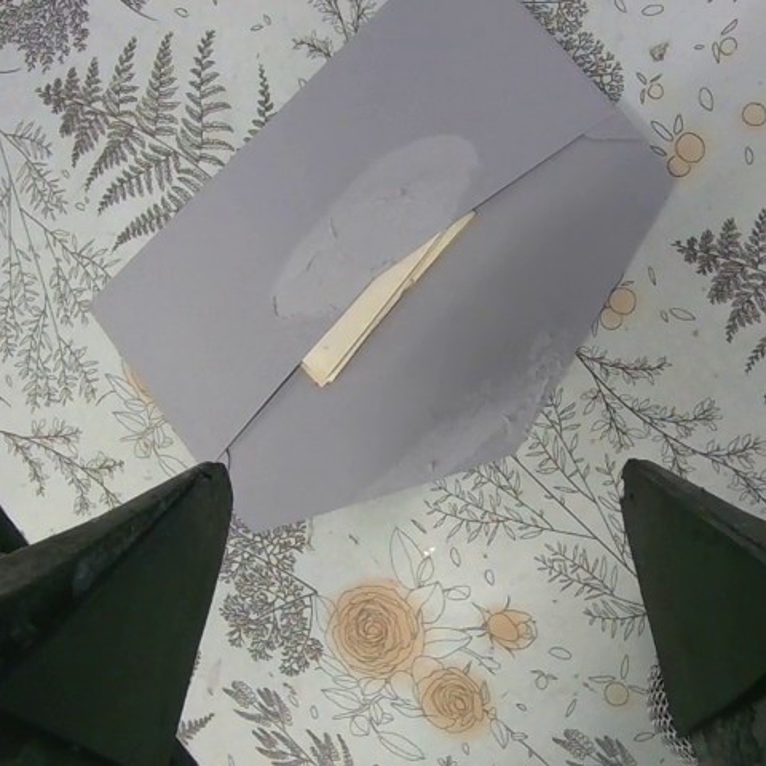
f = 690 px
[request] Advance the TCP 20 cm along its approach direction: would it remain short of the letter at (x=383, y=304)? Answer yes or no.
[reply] no
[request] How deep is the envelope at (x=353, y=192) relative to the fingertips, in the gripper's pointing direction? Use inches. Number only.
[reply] 6.1
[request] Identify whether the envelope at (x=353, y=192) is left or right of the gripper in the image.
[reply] left
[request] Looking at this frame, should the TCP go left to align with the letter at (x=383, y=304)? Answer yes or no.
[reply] yes
